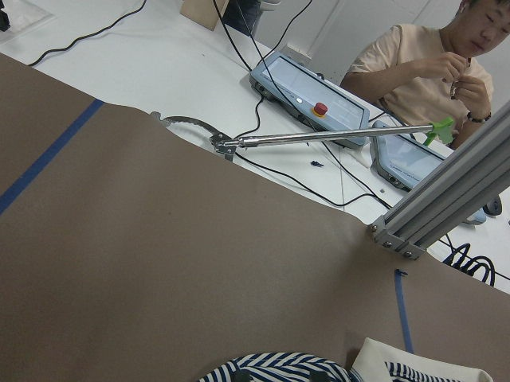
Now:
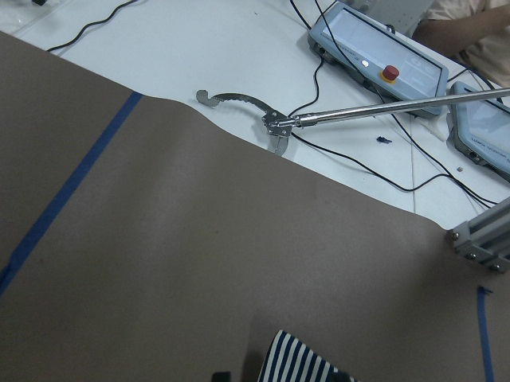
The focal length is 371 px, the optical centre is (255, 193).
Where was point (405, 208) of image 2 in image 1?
hidden
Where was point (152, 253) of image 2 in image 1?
[112, 226]
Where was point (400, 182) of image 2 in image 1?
[332, 198]
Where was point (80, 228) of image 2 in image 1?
[46, 202]
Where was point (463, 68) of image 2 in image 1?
[382, 112]
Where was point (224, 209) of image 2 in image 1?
[177, 196]
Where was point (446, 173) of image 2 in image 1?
[371, 193]
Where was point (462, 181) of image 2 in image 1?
[385, 200]
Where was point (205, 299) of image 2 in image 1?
[160, 265]
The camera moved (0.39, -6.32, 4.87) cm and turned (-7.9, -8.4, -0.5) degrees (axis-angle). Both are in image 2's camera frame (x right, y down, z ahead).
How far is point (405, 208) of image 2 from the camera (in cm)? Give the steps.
Same point in image 1: hidden, so can't triangulate
Depth by eye ≈ 58.0 cm
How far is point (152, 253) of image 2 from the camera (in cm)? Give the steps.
Same point in image 1: (112, 226)
Lens distortion: small
With the camera's turn undone = (112, 226) rotated by (7.9, 8.4, 0.5) degrees = (172, 173)
Shift in y = 173 − 253 = -80 px
Pixels from centre = 173 − 193 = -20 px
Depth = (focal length × move down − pixels from centre × move ahead) / shift = (371 × (-6.32) − (-20) × 4.87) / (-80) = (-2344.72 − (-97.4)) / (-80) = -2247.32 / (-80) = 28.1 cm
